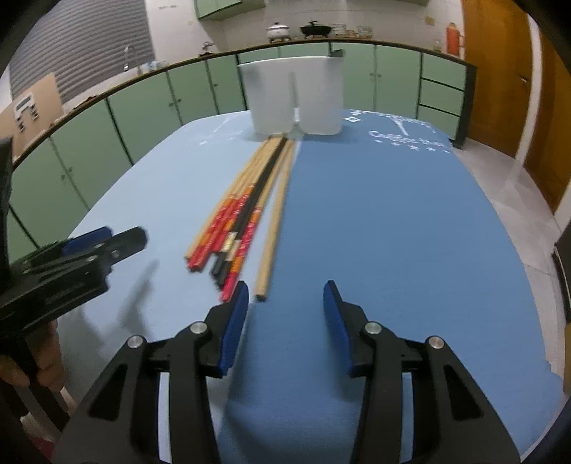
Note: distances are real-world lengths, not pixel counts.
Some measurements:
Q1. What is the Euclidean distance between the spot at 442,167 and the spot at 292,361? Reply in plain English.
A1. The segment joining the spot at 442,167 and the spot at 292,361 has a length of 0.282 m.

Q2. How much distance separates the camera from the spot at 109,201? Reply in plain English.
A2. The spot at 109,201 sits 0.261 m from the camera.

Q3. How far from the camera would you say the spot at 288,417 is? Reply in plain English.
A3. The spot at 288,417 is at a depth of 0.083 m.

